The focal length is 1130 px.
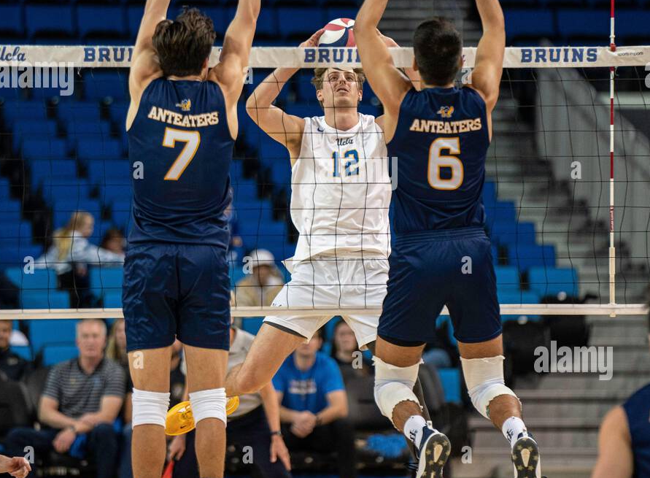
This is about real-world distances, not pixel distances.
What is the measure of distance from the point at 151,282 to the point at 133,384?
570 mm

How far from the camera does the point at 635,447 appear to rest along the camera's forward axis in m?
4.02

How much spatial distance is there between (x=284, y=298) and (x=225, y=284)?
1389 millimetres

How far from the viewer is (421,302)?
5977mm

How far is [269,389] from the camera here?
8758mm

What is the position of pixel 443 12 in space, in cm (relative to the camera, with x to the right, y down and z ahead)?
(165, -316, 1564)

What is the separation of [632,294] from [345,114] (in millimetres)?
6197

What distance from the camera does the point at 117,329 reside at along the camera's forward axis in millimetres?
10276

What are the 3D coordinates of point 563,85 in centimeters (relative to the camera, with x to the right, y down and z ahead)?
(271, -174, 1272)

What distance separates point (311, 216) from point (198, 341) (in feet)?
6.07

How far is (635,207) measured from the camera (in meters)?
11.8

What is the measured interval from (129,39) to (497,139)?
5046 mm

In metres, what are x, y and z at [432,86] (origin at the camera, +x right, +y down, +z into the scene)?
(0.59, -0.84, 6.16)

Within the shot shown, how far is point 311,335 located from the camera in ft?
24.2

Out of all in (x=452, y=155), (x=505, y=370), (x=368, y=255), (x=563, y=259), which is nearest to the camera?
(x=452, y=155)

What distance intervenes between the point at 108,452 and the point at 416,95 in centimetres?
481

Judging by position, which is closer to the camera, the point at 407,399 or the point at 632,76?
the point at 407,399

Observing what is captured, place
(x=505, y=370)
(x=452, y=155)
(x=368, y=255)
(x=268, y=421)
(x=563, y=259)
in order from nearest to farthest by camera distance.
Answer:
1. (x=452, y=155)
2. (x=368, y=255)
3. (x=268, y=421)
4. (x=505, y=370)
5. (x=563, y=259)

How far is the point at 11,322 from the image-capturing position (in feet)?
34.8

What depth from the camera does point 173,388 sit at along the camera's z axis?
9.54 m

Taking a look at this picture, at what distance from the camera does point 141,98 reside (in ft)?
19.8

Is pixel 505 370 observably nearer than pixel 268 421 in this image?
No
